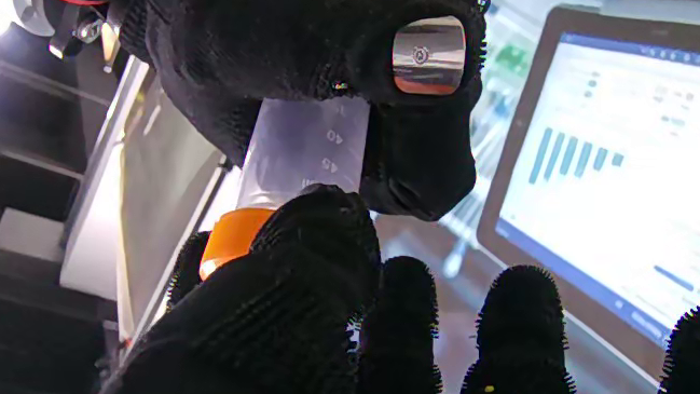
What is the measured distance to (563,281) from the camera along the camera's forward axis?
71.7 cm

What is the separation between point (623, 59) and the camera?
77.6 centimetres

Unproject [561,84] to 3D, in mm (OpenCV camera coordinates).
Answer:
(293, -152, 840)

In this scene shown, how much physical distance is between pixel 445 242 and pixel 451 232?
0.017 m

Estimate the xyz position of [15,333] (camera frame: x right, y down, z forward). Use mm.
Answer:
(-1721, 700, 2952)

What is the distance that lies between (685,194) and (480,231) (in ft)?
0.908

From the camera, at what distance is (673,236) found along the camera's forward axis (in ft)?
2.084

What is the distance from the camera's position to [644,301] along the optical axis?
632mm

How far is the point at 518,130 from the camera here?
0.869 m

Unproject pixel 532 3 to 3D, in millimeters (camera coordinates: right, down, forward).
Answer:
(279, -292, 942)

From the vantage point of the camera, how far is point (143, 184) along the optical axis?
1.799 meters

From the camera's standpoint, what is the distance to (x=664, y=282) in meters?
0.622

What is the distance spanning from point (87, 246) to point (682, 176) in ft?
10.441

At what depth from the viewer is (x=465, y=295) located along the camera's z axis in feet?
2.712

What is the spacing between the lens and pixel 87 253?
128.33 inches
